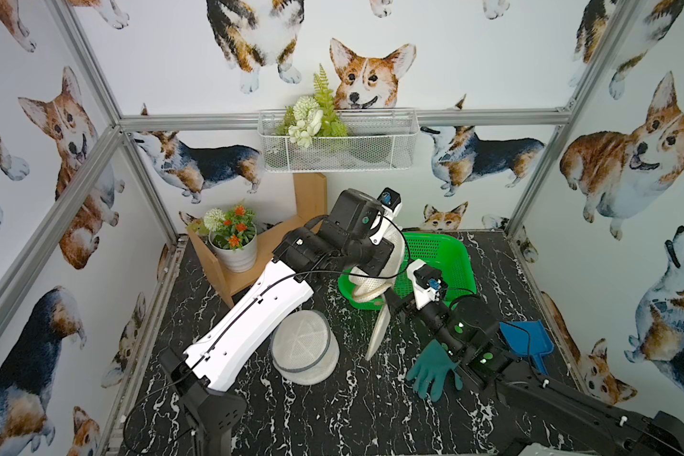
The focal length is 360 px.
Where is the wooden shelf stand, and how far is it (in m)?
(310, 204), 1.062 m
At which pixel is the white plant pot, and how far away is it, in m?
(237, 260), 0.989 m
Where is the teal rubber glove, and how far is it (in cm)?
(430, 369), 90.9 cm
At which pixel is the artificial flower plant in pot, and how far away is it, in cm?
(232, 233), 94.2 cm
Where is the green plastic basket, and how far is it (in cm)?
(451, 259), 108.7 cm
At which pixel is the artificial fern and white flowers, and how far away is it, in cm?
(308, 118), 80.9 cm
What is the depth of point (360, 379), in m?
0.912
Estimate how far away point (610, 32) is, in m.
0.802
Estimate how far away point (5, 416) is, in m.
0.606
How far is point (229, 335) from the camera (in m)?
0.456
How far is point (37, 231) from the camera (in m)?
0.671
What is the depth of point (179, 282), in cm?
111.2
